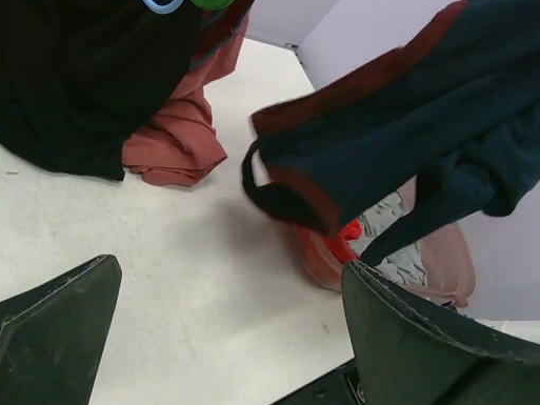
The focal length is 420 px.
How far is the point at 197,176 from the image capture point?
585 millimetres

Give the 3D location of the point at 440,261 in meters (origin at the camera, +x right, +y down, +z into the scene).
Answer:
(0.333, 0.116, 0.826)

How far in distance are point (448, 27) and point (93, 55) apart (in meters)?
0.36

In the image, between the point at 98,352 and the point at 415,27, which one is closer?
the point at 98,352

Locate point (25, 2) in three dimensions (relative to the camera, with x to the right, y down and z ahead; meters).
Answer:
(-0.276, -0.226, 0.456)

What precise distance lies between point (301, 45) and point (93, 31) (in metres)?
0.75

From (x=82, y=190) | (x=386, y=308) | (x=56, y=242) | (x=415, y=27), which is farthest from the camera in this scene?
(x=415, y=27)

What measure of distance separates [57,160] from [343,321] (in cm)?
47.8

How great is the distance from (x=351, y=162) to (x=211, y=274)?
0.846ft

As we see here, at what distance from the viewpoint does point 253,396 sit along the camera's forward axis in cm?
49.3

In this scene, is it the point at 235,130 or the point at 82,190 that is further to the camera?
the point at 235,130

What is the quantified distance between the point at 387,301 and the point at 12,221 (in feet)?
1.44

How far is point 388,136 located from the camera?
0.38 m

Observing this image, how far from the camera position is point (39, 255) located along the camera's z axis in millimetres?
420

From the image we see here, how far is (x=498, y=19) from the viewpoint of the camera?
1.162 ft

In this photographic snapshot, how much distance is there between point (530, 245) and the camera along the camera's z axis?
2.600 feet

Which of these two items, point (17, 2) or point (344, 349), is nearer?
point (17, 2)

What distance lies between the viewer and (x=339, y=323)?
653 mm

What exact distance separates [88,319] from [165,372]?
0.36 m

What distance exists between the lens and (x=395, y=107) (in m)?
0.39

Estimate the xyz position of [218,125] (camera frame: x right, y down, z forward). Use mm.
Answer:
(-90, -132, 718)

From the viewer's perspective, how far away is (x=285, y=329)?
0.58 metres

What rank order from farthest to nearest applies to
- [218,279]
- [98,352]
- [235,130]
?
[235,130] → [218,279] → [98,352]
